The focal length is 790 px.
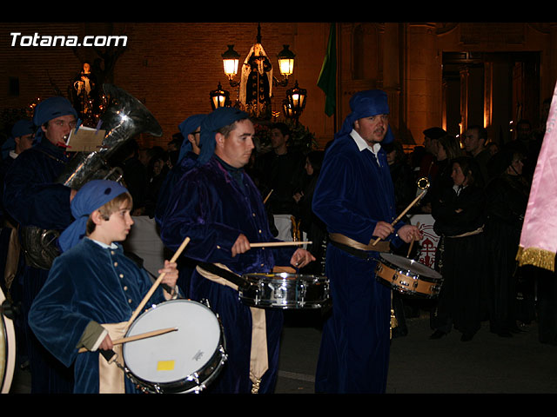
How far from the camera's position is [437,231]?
924 cm

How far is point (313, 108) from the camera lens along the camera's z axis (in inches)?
1001

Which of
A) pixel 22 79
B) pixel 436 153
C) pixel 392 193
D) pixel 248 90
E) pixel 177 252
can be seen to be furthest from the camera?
pixel 22 79

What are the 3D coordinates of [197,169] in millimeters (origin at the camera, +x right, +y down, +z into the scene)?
(-497, -236, 4793)

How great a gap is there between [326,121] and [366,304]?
19915mm

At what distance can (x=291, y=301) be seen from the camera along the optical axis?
440 centimetres

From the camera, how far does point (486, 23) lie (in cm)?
2311

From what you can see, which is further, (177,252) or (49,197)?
(49,197)

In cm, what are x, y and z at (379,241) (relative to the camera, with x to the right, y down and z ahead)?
(76, 25, 586)

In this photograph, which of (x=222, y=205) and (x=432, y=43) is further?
(x=432, y=43)

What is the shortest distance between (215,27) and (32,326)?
968 inches

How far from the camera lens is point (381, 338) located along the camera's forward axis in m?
5.79

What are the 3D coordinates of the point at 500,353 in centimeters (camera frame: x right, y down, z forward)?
(238, 155, 841)

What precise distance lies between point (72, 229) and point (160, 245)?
6520 millimetres

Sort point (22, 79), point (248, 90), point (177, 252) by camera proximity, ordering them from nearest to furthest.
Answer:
point (177, 252), point (248, 90), point (22, 79)

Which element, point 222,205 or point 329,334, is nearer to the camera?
point 222,205

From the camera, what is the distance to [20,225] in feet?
18.7

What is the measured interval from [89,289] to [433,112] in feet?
64.5

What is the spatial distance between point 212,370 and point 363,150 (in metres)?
2.68

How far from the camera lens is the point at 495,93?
3391 cm

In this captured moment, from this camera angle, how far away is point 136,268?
4266mm

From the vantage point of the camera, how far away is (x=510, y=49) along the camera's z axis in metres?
23.2

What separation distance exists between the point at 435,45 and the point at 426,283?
1853cm
